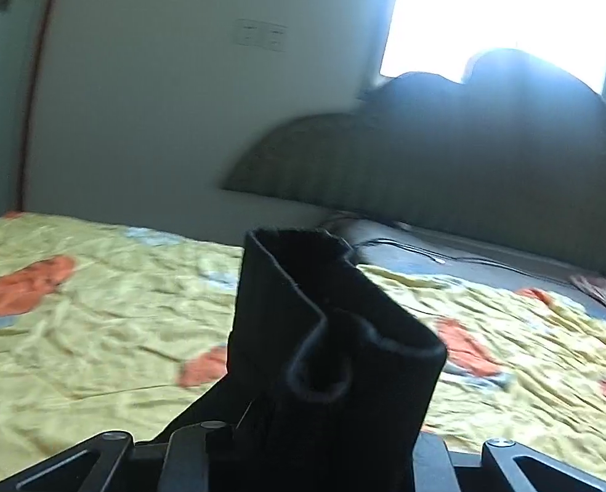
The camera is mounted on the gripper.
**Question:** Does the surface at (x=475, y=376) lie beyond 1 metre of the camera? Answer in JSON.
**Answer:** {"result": false}

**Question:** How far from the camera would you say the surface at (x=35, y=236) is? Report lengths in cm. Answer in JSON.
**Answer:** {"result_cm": 65.7}

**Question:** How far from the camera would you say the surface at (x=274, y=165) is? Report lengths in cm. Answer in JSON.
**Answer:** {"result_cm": 151.1}

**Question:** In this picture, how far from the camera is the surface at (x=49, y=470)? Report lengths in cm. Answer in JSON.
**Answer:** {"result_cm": 7.2}

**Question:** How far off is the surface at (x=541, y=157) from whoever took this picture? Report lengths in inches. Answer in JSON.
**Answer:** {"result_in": 63.6}

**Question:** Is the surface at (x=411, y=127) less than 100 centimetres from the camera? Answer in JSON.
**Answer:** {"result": false}

